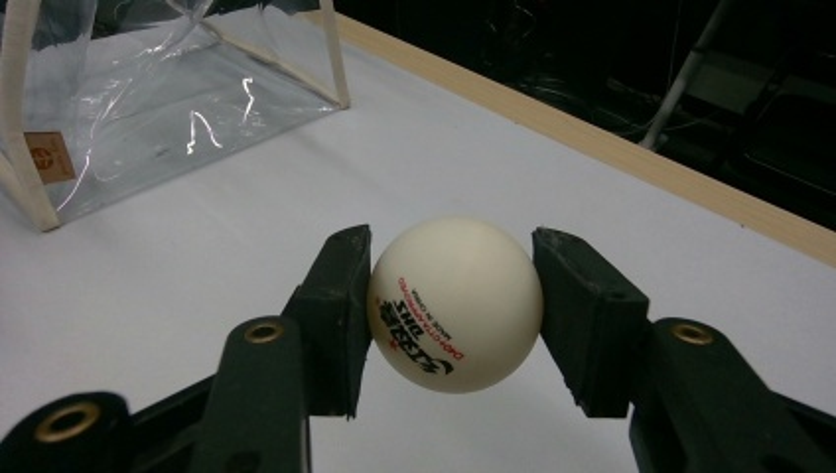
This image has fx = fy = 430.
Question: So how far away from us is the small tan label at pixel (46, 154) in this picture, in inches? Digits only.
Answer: 10.2

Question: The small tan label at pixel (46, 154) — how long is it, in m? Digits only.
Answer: 0.030

